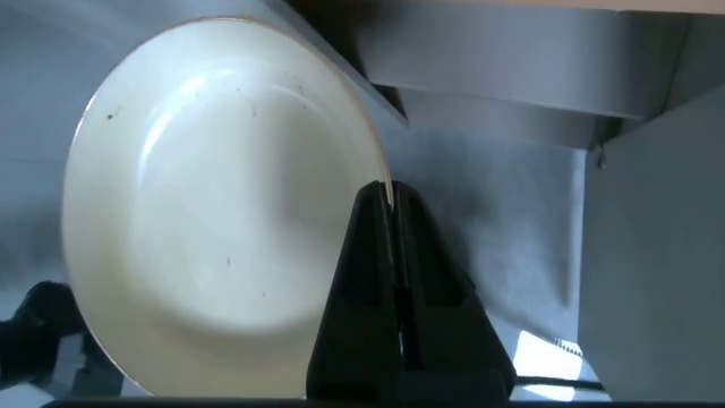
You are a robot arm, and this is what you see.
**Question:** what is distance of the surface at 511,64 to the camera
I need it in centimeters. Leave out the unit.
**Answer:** 50.4

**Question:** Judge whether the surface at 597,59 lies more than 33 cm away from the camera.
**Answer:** yes

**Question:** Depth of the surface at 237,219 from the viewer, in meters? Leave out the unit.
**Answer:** 0.189

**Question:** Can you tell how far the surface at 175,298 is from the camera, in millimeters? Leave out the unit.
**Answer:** 194

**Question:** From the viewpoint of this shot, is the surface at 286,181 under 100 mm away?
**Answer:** no

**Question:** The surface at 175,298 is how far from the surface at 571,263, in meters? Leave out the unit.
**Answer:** 0.883

